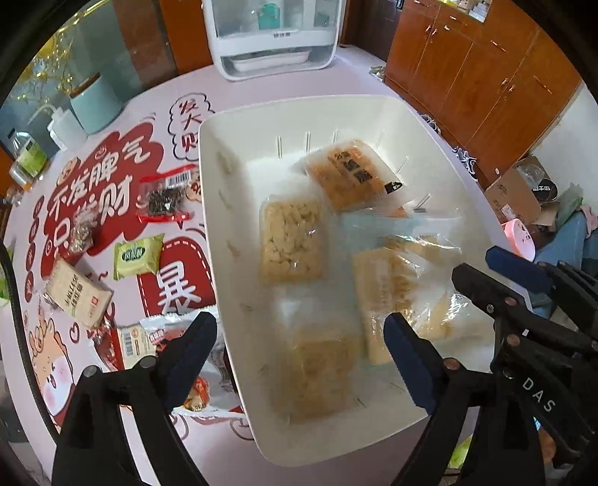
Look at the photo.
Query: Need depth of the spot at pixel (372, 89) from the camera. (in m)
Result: 0.347 meters
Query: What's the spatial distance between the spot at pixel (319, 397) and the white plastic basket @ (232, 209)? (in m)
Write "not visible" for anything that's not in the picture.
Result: 0.202 meters
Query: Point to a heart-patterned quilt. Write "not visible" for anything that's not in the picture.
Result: not visible
